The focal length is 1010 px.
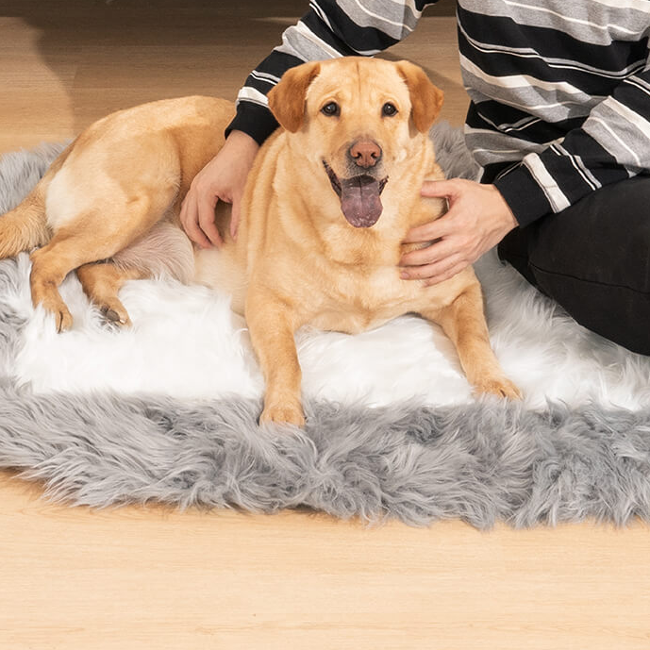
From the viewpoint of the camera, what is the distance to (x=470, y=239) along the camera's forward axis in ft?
5.77

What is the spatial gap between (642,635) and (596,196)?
747 mm

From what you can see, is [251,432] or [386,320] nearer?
[251,432]

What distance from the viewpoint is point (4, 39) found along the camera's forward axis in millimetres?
3299

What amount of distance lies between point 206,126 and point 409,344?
0.66 m

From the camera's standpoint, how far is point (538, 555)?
1472mm

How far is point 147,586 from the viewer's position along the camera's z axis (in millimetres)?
1421

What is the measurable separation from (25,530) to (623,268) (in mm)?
1020

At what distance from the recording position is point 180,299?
2027 millimetres

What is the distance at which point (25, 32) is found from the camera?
11.0 ft

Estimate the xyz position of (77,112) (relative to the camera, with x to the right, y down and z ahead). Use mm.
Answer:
(-685, -588, 2844)

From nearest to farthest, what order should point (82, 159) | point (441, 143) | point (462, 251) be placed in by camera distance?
1. point (462, 251)
2. point (82, 159)
3. point (441, 143)

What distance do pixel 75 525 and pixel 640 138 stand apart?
111 cm

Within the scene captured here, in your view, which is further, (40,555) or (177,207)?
(177,207)

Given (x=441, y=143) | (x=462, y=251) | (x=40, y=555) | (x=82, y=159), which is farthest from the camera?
(x=441, y=143)

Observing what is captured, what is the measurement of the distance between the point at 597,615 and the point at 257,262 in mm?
912

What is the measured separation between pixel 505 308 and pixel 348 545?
27.2 inches

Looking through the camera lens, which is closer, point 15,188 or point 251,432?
point 251,432

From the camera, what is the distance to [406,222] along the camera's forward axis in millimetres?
1818

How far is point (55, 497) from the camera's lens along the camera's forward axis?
1567 mm

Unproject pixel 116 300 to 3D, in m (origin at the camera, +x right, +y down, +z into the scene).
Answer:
(-0.41, -0.05, 1.99)

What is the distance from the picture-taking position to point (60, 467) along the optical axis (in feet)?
5.18

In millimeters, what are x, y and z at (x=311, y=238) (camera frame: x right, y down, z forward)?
(-24, -157, 1839)
